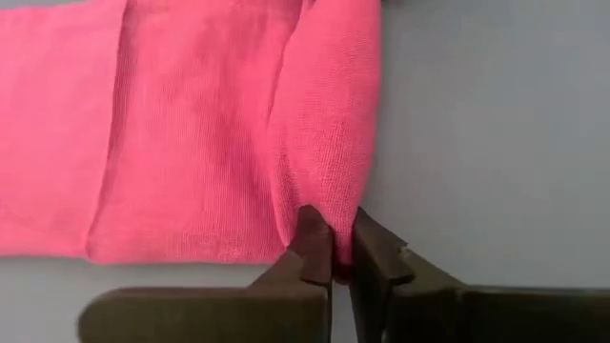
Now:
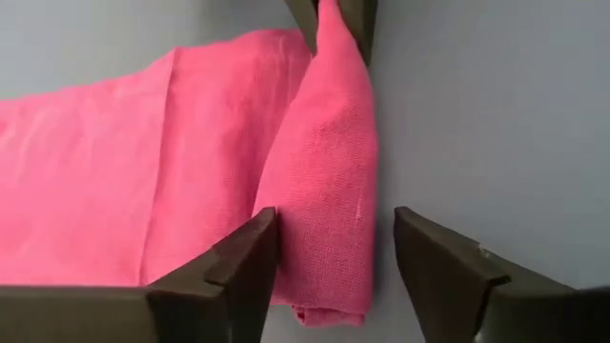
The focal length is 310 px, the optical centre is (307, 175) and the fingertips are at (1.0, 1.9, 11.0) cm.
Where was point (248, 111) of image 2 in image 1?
[225, 67]
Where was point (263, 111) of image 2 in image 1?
[240, 68]
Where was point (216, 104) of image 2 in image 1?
[186, 54]
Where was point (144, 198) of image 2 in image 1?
[95, 149]
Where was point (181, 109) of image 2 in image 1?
[140, 53]
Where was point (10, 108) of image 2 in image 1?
out of view
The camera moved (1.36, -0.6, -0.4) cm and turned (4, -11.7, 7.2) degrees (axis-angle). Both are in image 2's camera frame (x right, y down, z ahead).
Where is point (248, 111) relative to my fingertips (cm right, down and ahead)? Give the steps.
In image 1: (225, 67)
Lens distortion: small
With the camera's turn undone = (225, 67) rotated by (-4, 11.7, -7.2) degrees = (280, 101)
Shift in x = 280 - 248 = 32 px
Pixels from centre = 280 - 307 = -27 px
Depth = (focal length * move right - pixels from centre * move ahead) / shift = (310 * 1.36 - (-27) * (-0.4)) / 32 = (421.6 - 10.8) / 32 = 410.8 / 32 = 12.8 cm
Right of the camera = (x - centre x) * depth / focal length = (248 - 307) * 12.8 / 310 = -2.4 cm
Down from the camera = (y - centre y) * depth / focal length = (111 - 175) * 12.8 / 310 = -2.6 cm
From the fingertips = (right, down, depth) - fingertips = (-2.4, -2.6, 12.8) - (1.0, 1.9, 11.0) = (-3.4, -4.5, 1.8) cm
Between the fingers? no
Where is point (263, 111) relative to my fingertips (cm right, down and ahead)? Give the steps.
In image 1: (240, 68)
Lens distortion: small
With the camera's turn undone = (240, 68) rotated by (-4, 11.7, -7.2) degrees = (294, 99)
Shift in x = 294 - 263 = 31 px
Pixels from centre = 294 - 307 = -13 px
Depth = (focal length * move right - pixels from centre * move ahead) / shift = (310 * 1.36 - (-13) * (-0.4)) / 31 = (421.6 - 5.2) / 31 = 416.4 / 31 = 13.4 cm
Right of the camera = (x - centre x) * depth / focal length = (263 - 307) * 13.4 / 310 = -1.9 cm
Down from the camera = (y - centre y) * depth / focal length = (111 - 175) * 13.4 / 310 = -2.8 cm
From the fingertips = (right, down, depth) - fingertips = (-1.9, -2.8, 13.4) - (1.0, 1.9, 11.0) = (-2.9, -4.7, 2.4) cm
Between the fingers? no
